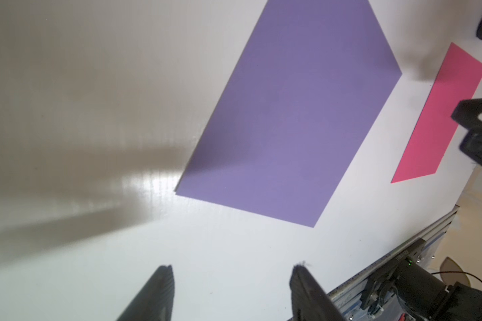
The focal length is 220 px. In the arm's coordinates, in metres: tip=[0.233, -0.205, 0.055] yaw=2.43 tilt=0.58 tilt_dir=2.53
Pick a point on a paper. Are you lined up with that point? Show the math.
Paper: at (315, 77)
Where the gripper would land: (190, 216)
Error right in the image ≈ 0.085 m
Error up in the image ≈ 0.068 m
Image right, in the arm's axes = (cos(yaw), sin(yaw)) = (cos(2.43), sin(2.43)) = (-0.757, 0.653)
Image up, in the arm's axes = (-sin(yaw), cos(yaw)) = (-0.653, -0.757)
Move = error right × image right + error up × image up = 0.085 × (-0.757, 0.653) + 0.068 × (-0.653, -0.757) = (-0.109, 0.004) m
Goal = tip + move = (0.233, -0.205) + (-0.109, 0.004) = (0.124, -0.201) m
Distance to move = √((-0.109)² + 0.004²) = 0.109 m
Lined up (within 0.02 m)? 0.109 ≥ 0.02, so no
